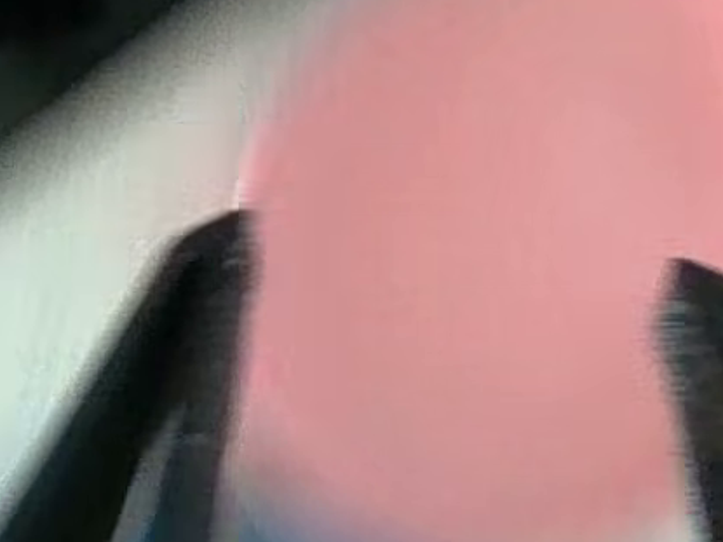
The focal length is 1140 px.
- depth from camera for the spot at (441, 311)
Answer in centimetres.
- 32.2 centimetres
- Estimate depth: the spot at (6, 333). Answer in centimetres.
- 28.4 centimetres
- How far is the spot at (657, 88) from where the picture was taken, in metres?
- 0.324 metres
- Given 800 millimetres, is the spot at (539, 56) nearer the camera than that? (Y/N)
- Y
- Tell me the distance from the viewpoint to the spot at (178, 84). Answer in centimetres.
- 27.6 centimetres
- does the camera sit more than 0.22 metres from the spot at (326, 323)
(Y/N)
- Y
